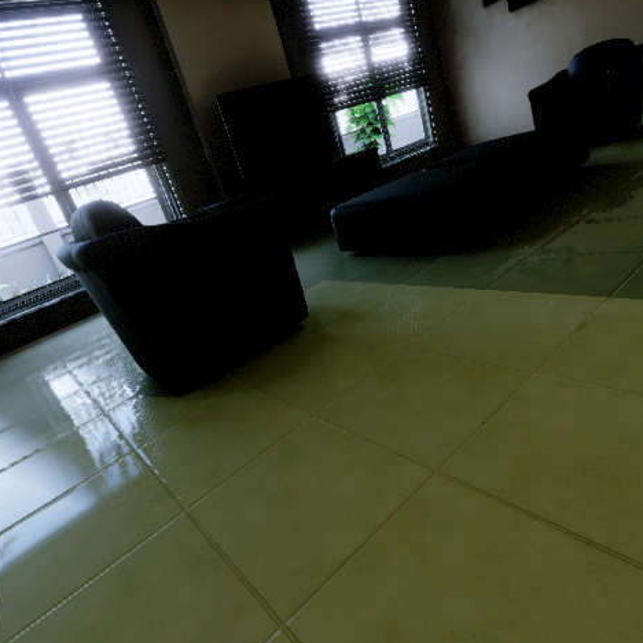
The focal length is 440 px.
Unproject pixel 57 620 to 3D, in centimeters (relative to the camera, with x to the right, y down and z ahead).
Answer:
(-63, 71, 101)

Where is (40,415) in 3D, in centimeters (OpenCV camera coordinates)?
(-146, 49, 221)

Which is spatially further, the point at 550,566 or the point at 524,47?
the point at 524,47

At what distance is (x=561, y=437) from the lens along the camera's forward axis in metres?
1.11

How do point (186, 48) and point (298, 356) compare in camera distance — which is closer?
point (298, 356)

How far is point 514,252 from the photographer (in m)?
2.40

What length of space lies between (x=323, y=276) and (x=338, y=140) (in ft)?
11.0

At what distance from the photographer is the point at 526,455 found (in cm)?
109

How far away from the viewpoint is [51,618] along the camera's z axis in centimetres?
102

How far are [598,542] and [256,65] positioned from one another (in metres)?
5.21

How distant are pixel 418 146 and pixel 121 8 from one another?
4.28 m

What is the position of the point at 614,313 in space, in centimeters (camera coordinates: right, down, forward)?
(100, -3, 156)

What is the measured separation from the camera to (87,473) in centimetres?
157

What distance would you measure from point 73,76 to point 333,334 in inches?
140

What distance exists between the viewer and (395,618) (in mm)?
818

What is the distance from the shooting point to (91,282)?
1.78m

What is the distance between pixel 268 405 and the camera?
1649 millimetres

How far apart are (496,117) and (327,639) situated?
23.9 ft

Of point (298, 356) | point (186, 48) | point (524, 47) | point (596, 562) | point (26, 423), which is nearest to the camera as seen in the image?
point (596, 562)

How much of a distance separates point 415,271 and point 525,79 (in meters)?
5.13

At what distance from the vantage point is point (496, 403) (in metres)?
1.30

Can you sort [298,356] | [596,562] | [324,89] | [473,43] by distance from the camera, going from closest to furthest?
[596,562], [298,356], [324,89], [473,43]

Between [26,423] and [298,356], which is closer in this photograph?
[298,356]
